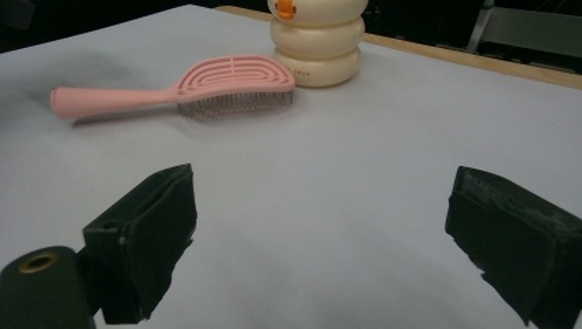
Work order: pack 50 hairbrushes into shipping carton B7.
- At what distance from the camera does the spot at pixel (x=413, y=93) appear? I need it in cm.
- 31.4 centimeters
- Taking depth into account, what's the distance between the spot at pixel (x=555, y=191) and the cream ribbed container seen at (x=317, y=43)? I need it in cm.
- 22.6 centimeters
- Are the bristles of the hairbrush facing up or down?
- Facing down
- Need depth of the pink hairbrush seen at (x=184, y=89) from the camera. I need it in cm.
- 28.2 centimeters
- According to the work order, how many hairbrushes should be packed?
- The work order calls for 50 hairbrushes.
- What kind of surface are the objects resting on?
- A white tabletop
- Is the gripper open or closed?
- Open
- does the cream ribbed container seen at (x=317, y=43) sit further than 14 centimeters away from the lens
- yes
